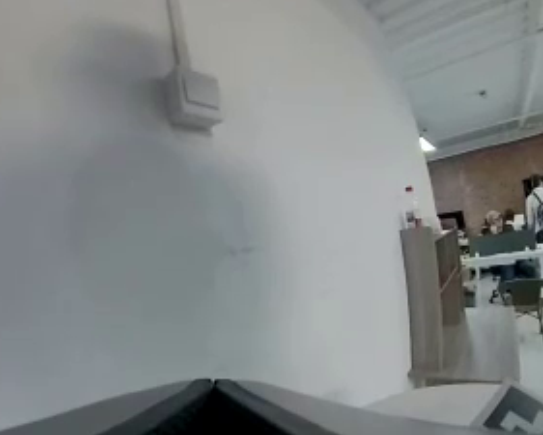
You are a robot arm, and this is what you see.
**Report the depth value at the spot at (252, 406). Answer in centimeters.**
Close to 8.0 cm.

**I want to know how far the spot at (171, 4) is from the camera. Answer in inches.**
The depth is 18.8 in.

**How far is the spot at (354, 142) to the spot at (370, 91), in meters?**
Just about 0.461 m.

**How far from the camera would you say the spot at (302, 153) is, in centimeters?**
Roughly 72.4 cm.

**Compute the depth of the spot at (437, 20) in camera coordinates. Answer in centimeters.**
211.5 cm, roughly.

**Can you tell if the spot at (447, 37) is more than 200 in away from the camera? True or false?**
False.

